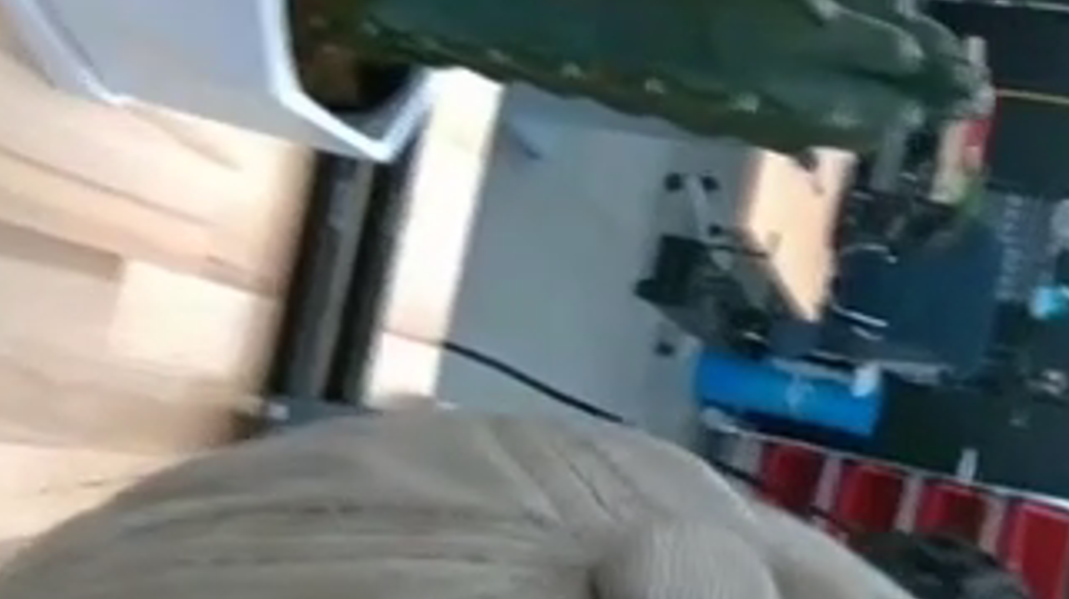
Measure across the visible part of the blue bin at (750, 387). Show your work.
Real size: about 75.4 cm
Edge pixels: (694, 376), (881, 409)
Size in pixels = sqrt((881 - 694)^2 + (409 - 376)^2) = 190 px
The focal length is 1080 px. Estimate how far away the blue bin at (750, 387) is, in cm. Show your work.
Distance = focal length * real size / size in pixels = 1080 * 75.4 / 190 = 428.6 cm
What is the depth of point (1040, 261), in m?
4.605
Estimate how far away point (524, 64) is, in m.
0.366
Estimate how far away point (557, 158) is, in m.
2.881
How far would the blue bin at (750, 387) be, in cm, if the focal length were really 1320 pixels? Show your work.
Distance = focal length * real size / size in pixels = 1320 * 75.4 / 190 = 523.8 cm
